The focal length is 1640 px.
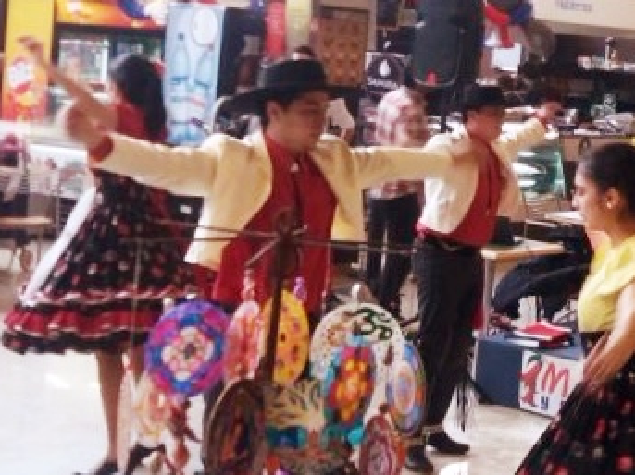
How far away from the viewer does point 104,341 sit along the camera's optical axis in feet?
18.7

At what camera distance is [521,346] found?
7734 millimetres

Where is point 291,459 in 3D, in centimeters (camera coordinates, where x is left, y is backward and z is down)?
(6, -415, 56)

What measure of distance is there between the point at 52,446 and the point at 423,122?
7.95 ft

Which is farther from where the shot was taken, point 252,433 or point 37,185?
point 37,185

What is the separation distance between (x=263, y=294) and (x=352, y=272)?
786 centimetres

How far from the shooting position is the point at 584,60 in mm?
15986

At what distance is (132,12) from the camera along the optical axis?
13.8 metres

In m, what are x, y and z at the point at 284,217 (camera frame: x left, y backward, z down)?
(0.08, -4.00, -0.05)

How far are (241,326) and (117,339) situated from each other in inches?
65.3

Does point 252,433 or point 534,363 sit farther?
point 534,363

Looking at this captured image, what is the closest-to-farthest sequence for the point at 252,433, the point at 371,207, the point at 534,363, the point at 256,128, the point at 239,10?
the point at 252,433 < the point at 256,128 < the point at 534,363 < the point at 371,207 < the point at 239,10

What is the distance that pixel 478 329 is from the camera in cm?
719

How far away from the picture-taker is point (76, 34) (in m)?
13.9

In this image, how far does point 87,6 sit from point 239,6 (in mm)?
1613

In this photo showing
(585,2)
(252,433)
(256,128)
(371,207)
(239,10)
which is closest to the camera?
(252,433)

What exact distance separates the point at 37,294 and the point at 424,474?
1667mm

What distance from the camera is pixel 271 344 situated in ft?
13.1

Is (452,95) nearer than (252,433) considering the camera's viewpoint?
No

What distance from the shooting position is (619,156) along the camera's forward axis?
3.97m

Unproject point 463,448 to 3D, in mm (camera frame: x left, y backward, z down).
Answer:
(-607, -6809, 879)

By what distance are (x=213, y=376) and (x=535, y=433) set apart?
338cm

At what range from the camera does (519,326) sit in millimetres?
8802
